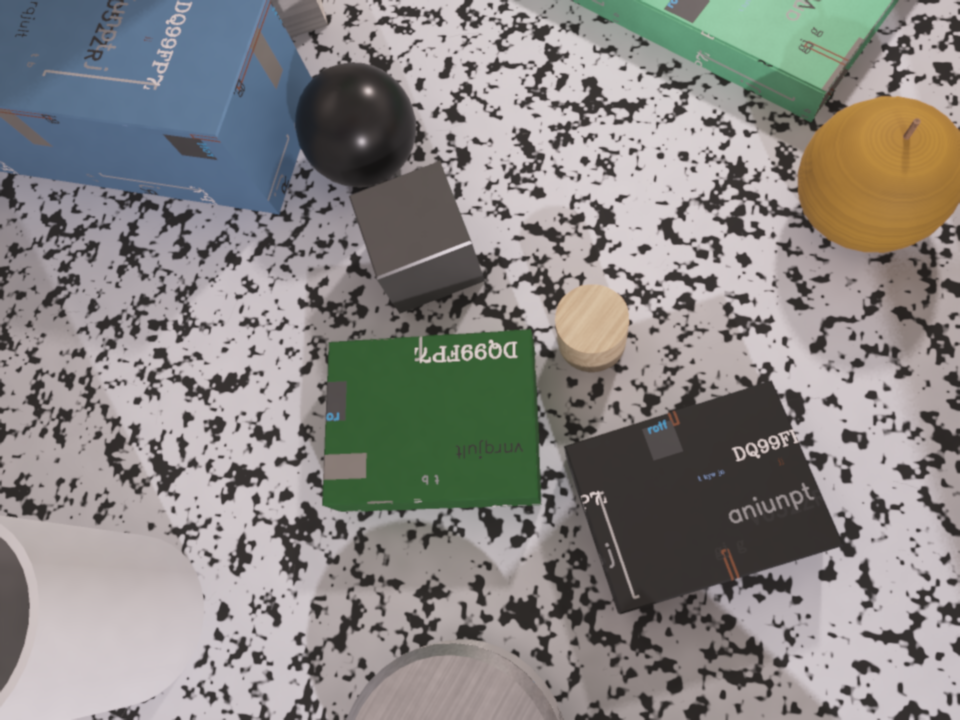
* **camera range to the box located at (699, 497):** 29.7 cm
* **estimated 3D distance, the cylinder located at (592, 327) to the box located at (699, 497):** 8.0 cm
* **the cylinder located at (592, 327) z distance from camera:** 32.2 cm
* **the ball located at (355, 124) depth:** 34.0 cm
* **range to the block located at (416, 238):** 32.9 cm
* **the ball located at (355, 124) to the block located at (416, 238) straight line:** 6.0 cm
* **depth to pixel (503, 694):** 27.9 cm
